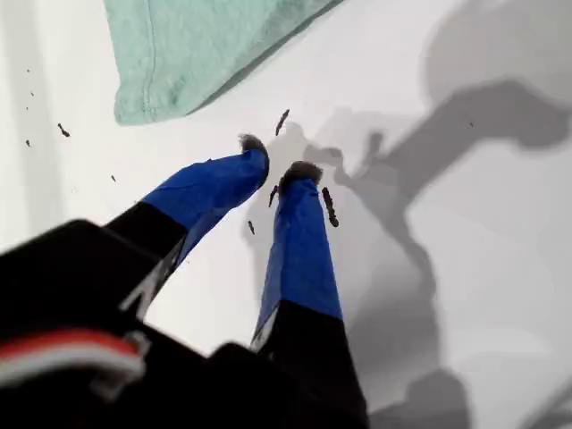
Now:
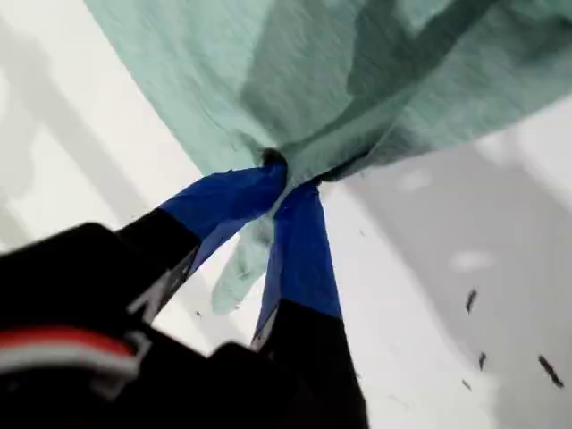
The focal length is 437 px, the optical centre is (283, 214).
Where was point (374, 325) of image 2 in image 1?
[182, 152]
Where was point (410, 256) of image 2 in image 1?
[239, 59]
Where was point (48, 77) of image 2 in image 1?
out of view
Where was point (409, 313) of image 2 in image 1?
[221, 137]
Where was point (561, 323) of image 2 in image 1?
[356, 158]
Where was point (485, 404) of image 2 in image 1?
[262, 267]
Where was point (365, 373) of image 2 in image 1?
hidden
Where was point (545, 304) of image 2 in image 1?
[347, 132]
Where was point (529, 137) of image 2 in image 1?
out of view
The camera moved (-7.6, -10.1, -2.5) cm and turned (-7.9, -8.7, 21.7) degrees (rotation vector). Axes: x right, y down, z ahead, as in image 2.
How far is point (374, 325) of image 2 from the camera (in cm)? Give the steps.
In image 1: (182, 152)
Lens distortion: small
With the camera's turn undone = (182, 152) rotated by (7.9, 8.7, -21.7) degrees = (220, 123)
Shift in y = 123 - 325 = -202 px
Pixels from centre = 123 - 214 = -91 px
Depth = (focal length · move down - pixels from centre · move ahead) / shift = (437 · (-10.1) - (-91) · (-2.5)) / (-202) = (-4413.7 - 227.5) / (-202) = -4641.2 / (-202) = 23.0 cm
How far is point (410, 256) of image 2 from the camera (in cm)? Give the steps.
In image 1: (239, 59)
Lens distortion: small
With the camera's turn undone = (239, 59) rotated by (7.9, 8.7, -21.7) degrees = (235, 8)
Shift in y = 8 - 256 = -248 px
Pixels from centre = 8 - 214 = -206 px
Depth = (focal length · move down - pixels from centre · move ahead) / shift = (437 · (-10.1) - (-206) · (-2.5)) / (-248) = (-4413.7 - 515) / (-248) = -4928.7 / (-248) = 19.9 cm
